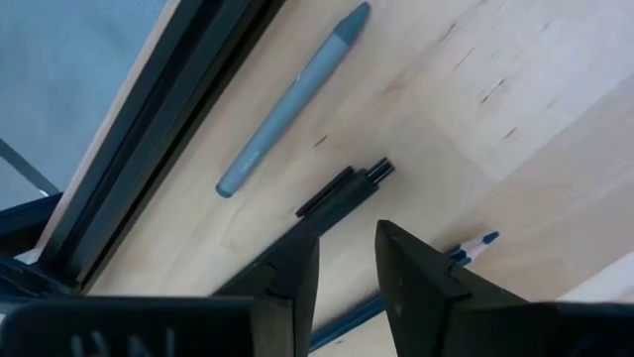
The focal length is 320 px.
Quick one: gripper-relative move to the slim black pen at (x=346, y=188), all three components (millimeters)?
0 millimetres to the left, 12 millimetres up and 14 millimetres forward.
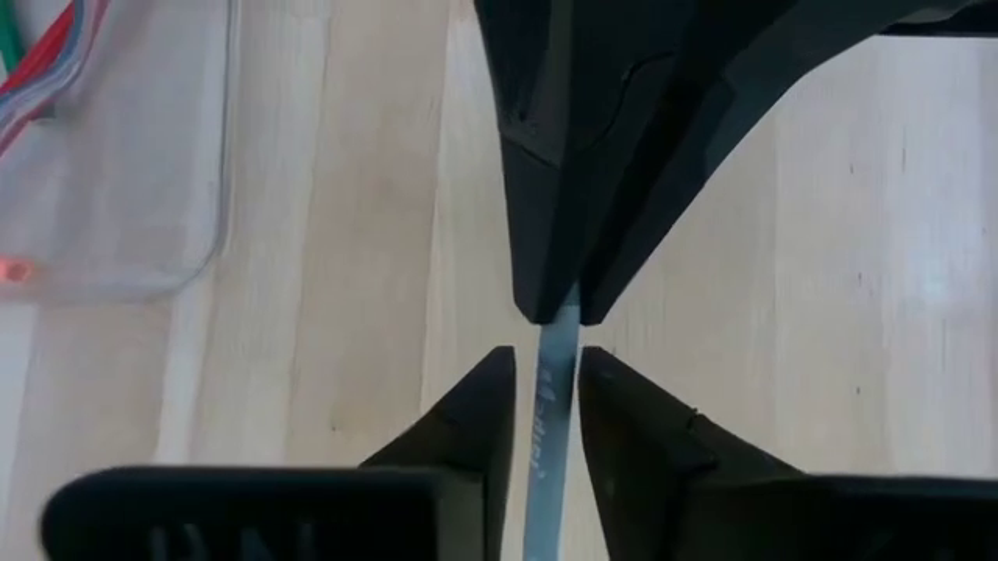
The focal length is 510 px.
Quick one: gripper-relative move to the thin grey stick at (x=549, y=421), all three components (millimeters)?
1 millimetre to the left, 6 millimetres down and 8 millimetres back.
